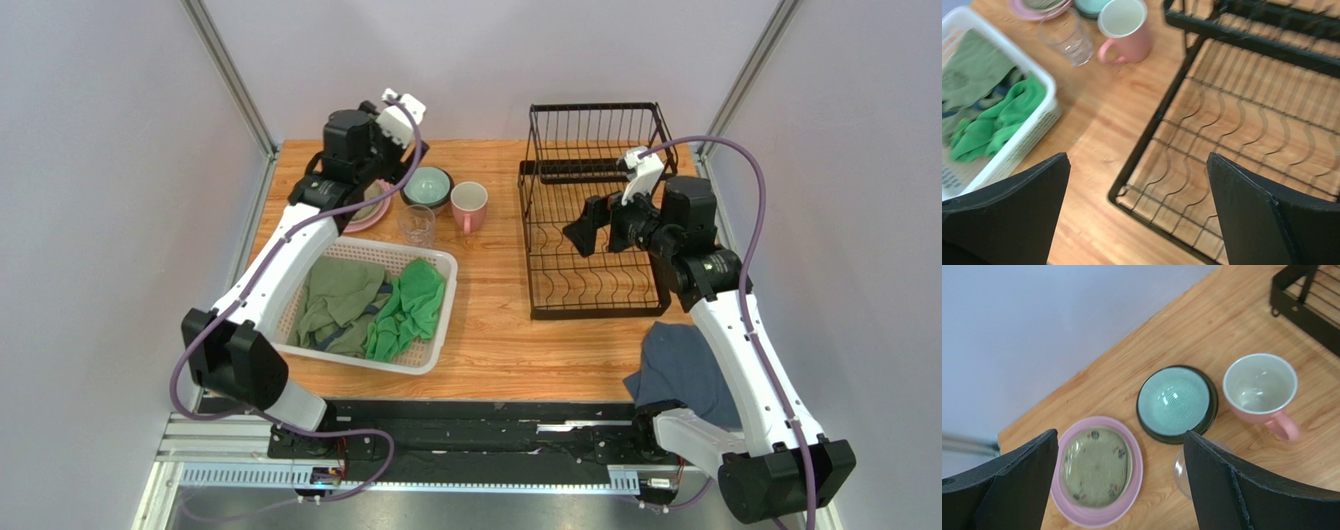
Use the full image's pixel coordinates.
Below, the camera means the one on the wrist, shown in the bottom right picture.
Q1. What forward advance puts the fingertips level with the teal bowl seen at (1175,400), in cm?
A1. 20.5

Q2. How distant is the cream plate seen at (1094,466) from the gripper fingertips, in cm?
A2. 34.7

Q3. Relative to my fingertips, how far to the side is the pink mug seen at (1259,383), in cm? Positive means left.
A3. -19.4

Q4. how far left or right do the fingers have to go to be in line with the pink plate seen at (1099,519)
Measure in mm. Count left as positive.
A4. 39

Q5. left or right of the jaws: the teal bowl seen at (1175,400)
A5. right

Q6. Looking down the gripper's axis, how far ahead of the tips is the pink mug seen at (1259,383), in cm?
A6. 17.1

